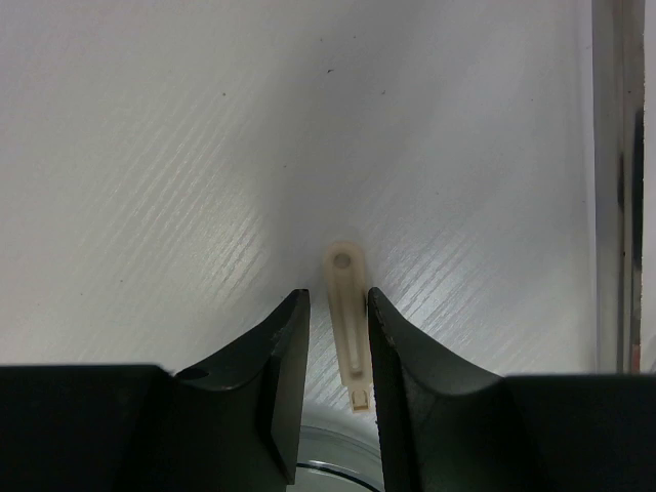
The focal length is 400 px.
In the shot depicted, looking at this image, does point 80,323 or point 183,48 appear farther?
point 80,323

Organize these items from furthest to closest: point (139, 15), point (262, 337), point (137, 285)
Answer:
1. point (137, 285)
2. point (139, 15)
3. point (262, 337)

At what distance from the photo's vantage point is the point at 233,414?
4.8 cm

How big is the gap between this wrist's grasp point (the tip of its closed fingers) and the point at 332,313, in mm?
6

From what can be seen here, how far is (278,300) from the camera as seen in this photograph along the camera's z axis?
0.149 metres

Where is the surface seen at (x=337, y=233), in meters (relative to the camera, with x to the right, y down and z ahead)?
(0.002, -0.005, 0.142)

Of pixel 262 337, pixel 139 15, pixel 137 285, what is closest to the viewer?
pixel 262 337

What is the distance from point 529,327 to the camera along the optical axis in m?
0.155

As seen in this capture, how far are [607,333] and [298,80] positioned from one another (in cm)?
14.6

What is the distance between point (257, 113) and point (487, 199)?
8.4 cm

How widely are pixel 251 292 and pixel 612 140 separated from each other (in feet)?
0.423

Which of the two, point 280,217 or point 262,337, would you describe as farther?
point 280,217

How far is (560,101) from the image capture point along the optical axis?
0.131 m

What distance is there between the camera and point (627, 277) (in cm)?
12.9

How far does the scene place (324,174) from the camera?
0.448 ft

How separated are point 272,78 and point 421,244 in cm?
7.6

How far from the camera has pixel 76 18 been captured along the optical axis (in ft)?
0.399

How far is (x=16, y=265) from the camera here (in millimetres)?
143

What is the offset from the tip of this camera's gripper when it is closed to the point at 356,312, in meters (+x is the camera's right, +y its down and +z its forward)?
(0.008, 0.005, 0.000)

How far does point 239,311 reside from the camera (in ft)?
0.492

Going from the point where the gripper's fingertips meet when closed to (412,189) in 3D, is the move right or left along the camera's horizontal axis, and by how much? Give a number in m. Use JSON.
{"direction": "right", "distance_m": 0.026}

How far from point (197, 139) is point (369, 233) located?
66mm

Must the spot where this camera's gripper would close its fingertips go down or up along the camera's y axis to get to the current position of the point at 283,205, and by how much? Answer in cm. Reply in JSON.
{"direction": "up", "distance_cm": 3.3}

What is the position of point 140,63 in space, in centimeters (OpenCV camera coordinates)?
(-6.1, -5.8, 12.5)

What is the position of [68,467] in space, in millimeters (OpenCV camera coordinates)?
(-20, 17, 30)

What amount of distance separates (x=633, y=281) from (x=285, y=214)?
117 millimetres
